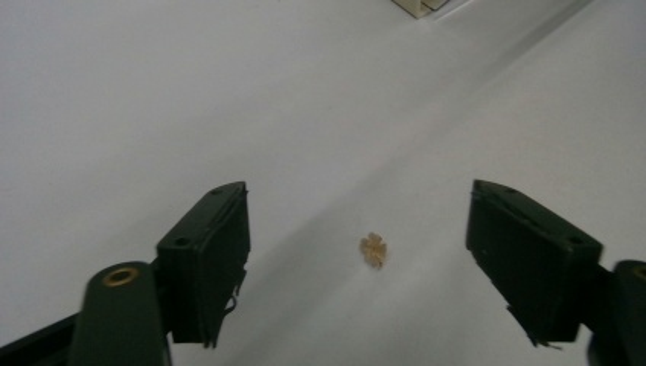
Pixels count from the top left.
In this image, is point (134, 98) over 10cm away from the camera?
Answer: Yes
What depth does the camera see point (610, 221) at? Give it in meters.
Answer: Point (610, 221) sits about 0.158m away.
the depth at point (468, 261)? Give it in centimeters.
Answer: Depth: 14.4cm.
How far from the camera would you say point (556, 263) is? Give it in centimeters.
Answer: Around 6.7cm.
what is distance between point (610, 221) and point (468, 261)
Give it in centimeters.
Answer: Close to 7.8cm.
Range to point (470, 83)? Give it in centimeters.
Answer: It's 19.6cm away.
